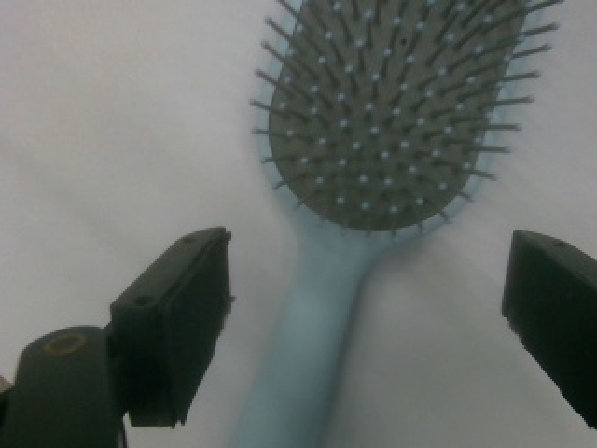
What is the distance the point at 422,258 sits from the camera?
143mm

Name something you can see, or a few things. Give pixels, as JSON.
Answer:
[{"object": "light blue hairbrush", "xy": [381, 120]}]

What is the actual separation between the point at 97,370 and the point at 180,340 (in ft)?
0.049

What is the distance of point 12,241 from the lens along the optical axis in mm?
163

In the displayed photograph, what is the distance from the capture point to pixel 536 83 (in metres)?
0.130

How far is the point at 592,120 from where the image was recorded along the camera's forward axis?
0.129 metres

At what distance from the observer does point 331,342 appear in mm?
146

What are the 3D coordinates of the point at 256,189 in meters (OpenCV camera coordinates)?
(-0.015, -0.012, 0.148)

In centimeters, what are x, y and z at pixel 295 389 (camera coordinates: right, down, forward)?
(-0.1, 6.1, 14.9)

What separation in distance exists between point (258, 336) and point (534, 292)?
101mm

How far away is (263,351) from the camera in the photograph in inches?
6.15

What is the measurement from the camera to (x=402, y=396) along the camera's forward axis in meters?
0.152

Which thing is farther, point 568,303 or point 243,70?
point 243,70

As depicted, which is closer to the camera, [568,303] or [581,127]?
[568,303]

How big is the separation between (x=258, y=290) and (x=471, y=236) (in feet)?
0.261

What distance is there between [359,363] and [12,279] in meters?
0.138

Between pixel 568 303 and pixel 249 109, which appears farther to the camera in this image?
pixel 249 109

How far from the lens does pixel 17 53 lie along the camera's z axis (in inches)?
6.04
